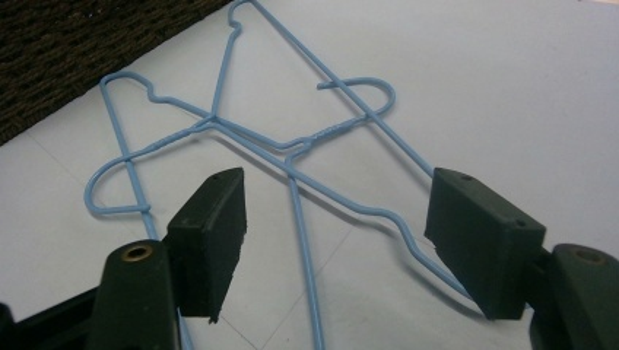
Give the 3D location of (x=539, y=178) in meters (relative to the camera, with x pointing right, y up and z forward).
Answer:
(0.135, -0.003, 0.184)

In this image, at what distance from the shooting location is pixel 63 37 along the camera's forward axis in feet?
0.884

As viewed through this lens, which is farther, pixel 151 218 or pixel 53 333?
pixel 151 218

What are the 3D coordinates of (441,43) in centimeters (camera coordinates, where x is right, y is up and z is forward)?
(11.6, 11.5, 27.6)

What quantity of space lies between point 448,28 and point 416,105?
11.1 centimetres

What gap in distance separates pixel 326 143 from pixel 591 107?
0.180 meters

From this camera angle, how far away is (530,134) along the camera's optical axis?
20.3cm

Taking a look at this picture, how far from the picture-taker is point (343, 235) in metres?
0.178

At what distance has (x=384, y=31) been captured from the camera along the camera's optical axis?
0.978ft

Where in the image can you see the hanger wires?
[307,255]

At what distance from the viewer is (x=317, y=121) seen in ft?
0.776

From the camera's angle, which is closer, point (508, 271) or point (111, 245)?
point (508, 271)

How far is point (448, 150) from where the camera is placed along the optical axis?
0.205m

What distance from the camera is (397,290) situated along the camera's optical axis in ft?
0.513

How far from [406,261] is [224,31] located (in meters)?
0.298

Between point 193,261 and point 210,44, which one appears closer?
point 193,261

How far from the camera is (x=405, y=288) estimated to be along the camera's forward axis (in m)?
0.157

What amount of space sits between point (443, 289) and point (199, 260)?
0.129 m
